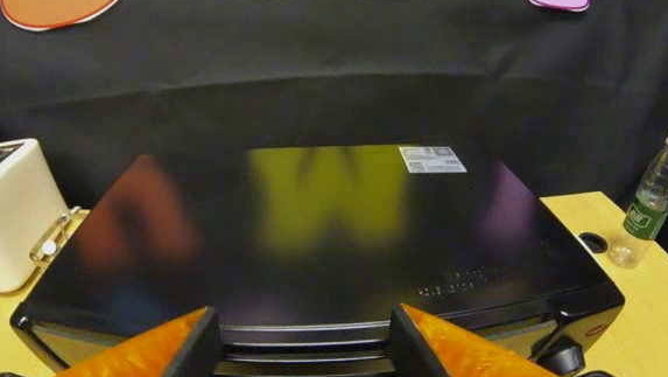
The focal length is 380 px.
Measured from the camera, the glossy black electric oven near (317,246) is 18.2 centimetres away.
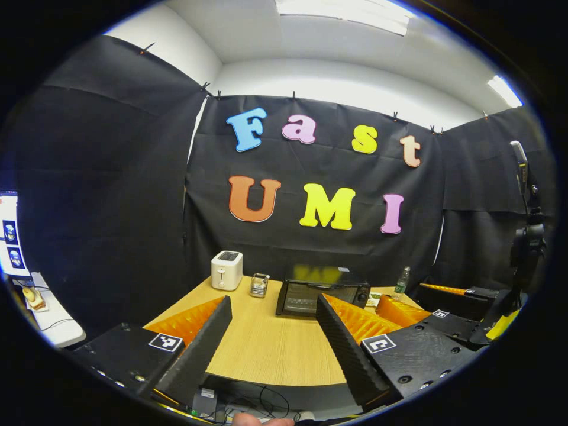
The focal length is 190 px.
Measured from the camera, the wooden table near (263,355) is 38.1 centimetres away.
